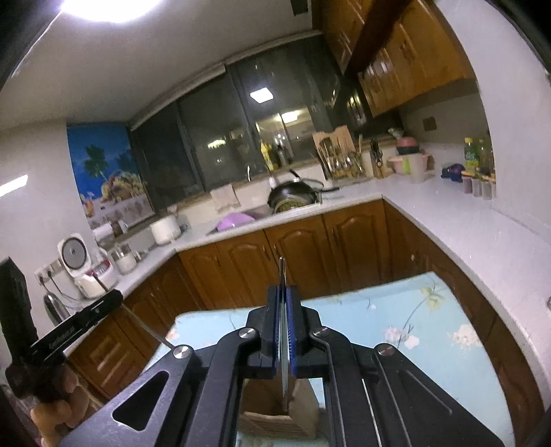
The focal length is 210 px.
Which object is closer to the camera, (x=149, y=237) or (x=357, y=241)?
(x=357, y=241)

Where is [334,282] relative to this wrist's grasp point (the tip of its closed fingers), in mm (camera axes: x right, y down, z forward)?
(350, 261, 1188)

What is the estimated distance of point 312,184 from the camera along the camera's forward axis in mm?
1319

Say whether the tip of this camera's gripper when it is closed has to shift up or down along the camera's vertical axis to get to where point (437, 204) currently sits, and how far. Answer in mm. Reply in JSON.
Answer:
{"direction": "up", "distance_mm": 164}

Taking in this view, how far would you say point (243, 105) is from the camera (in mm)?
1645

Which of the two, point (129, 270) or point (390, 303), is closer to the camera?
point (390, 303)

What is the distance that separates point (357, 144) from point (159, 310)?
1793 millimetres

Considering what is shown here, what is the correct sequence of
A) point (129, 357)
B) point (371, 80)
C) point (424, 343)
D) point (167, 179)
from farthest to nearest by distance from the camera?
1. point (167, 179)
2. point (371, 80)
3. point (129, 357)
4. point (424, 343)

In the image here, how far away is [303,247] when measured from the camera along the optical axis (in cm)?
125.9

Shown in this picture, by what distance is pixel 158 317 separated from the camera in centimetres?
111.5

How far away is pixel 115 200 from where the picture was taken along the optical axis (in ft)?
5.195

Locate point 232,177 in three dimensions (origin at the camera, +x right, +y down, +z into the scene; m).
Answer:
(-0.440, -0.541, 1.892)

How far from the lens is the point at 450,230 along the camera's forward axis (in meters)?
0.479

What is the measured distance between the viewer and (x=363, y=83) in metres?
1.244

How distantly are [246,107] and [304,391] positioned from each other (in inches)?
78.90

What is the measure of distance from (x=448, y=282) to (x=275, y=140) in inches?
65.55

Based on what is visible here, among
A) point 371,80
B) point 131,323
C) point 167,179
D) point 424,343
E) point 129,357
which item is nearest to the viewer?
point 424,343

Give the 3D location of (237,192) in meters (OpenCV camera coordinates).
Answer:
(-0.367, -0.374, 1.772)

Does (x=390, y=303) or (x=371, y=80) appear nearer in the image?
(x=390, y=303)

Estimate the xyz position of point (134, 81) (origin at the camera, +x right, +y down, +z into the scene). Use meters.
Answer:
(-1.254, -1.336, 1.128)

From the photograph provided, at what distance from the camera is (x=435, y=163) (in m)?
1.141

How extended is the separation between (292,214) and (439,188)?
0.824m

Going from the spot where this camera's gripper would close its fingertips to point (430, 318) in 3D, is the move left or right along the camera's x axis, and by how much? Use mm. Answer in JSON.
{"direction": "right", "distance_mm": 303}

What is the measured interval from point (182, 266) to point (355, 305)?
4.504 feet

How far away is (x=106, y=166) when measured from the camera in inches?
58.62

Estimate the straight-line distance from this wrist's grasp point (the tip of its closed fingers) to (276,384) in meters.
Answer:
0.192

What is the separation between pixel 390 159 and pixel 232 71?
5.257ft
